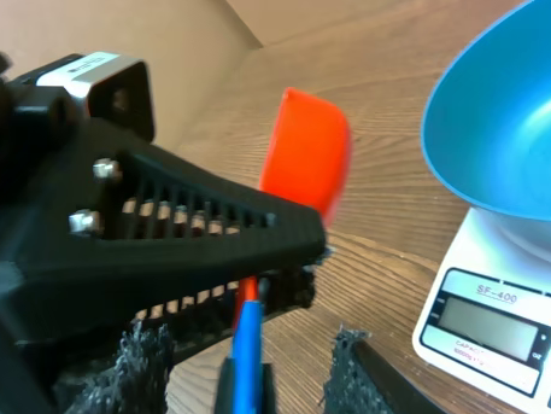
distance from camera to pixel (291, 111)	13 cm
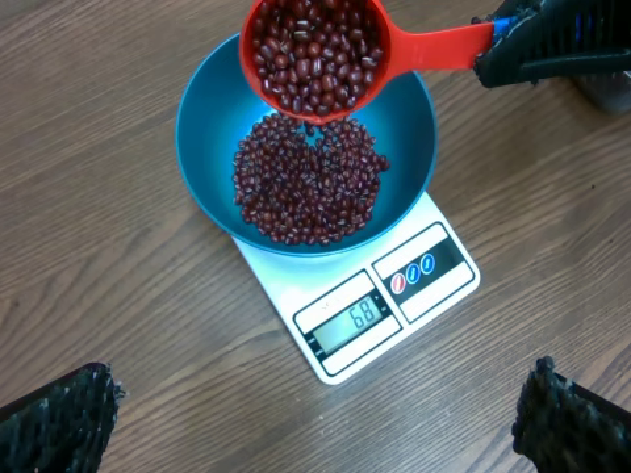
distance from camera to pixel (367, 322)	33 cm
